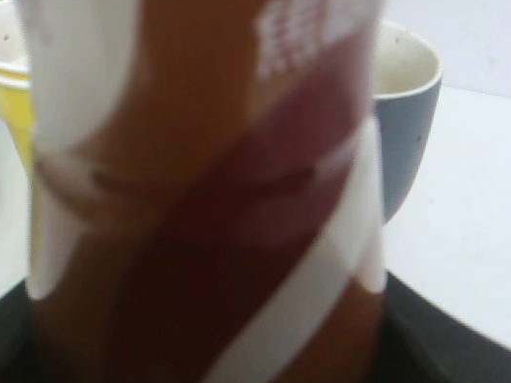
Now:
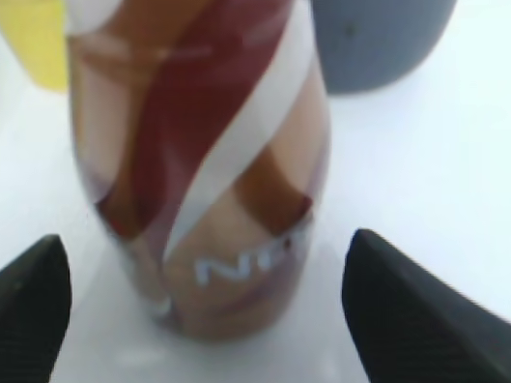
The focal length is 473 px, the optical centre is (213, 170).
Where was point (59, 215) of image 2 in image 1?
hidden
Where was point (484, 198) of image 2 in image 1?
hidden
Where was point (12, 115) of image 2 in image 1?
[14, 229]
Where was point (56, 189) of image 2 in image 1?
hidden
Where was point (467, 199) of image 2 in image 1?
hidden
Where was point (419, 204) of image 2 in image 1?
hidden
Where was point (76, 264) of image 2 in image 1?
out of view
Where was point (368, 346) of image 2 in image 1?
on the gripper
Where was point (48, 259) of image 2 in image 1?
on the gripper
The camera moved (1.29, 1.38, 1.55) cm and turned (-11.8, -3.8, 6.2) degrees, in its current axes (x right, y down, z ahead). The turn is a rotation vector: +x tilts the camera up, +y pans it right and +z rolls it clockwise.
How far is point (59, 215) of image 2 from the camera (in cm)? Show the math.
In image 1: hidden, so can't triangulate
Estimated depth ~ 17.3 cm
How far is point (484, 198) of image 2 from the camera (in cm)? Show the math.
In image 1: hidden, so can't triangulate
Estimated depth ~ 16.7 cm
